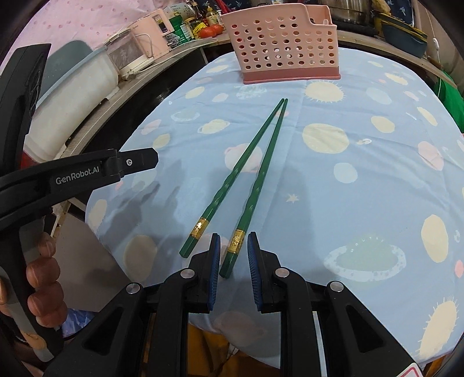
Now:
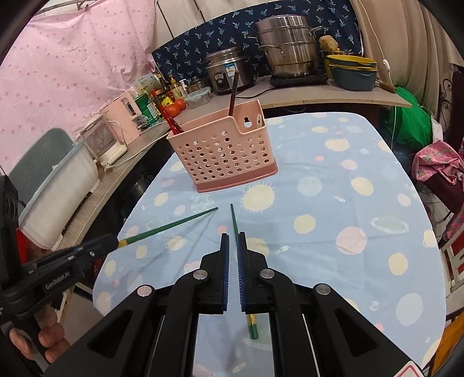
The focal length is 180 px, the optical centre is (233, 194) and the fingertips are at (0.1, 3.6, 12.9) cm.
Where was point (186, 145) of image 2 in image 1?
[244, 24]
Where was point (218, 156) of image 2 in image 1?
[281, 41]
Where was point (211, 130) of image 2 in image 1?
[278, 12]
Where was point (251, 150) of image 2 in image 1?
[318, 45]
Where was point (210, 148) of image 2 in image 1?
[273, 30]
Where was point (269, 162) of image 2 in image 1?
[334, 64]
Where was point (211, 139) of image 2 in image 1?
[276, 21]
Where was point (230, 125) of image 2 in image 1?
[301, 11]
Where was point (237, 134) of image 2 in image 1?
[306, 23]
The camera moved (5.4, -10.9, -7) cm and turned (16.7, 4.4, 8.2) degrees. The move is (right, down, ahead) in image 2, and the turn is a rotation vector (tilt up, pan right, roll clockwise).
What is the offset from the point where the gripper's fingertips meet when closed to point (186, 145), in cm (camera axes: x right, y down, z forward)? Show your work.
In image 1: (244, 24)
Lens distortion: too large to triangulate
Estimated depth ~ 32.6 cm
Right of the camera ~ -8.9 cm
Down from the camera ~ -9.5 cm
From the fingertips = (right, down, depth) - fingertips = (-8.9, -9.5, 32.6) - (0.1, 3.6, 12.9) = (-9.0, -13.1, 19.7) cm
Is that point where the fingertips would close? no
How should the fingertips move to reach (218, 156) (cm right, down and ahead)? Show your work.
In image 1: (281, 41)
Lens distortion: too large to triangulate
Estimated depth ~ 33.7 cm
Right of the camera ~ -2.8 cm
Down from the camera ~ -7.3 cm
From the fingertips = (right, down, depth) - fingertips = (-2.8, -7.3, 33.7) - (0.1, 3.6, 12.9) = (-2.9, -10.9, 20.8) cm
Is that point where the fingertips would close? no
